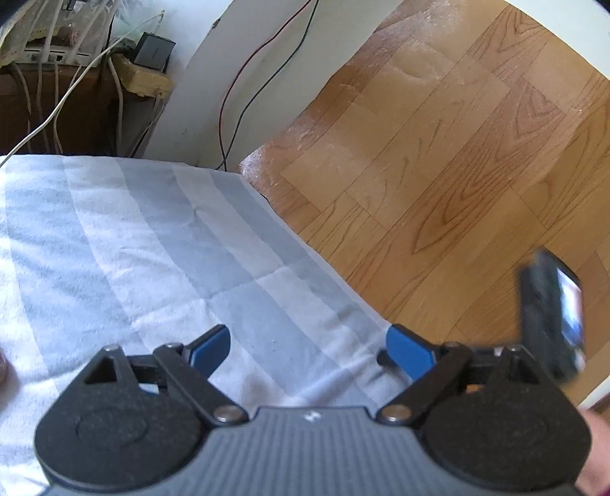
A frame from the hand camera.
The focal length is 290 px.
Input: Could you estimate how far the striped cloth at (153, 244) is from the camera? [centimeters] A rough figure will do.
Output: Approx. 19 centimeters.
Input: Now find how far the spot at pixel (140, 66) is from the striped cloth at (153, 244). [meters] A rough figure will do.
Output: Approx. 0.33 meters.
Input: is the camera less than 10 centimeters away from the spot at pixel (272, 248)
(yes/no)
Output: No.
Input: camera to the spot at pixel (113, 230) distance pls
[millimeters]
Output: Approx. 168 millimeters.
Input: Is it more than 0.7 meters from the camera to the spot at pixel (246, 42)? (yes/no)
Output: No.
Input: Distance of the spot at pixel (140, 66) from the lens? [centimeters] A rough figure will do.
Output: Approx. 29 centimeters.
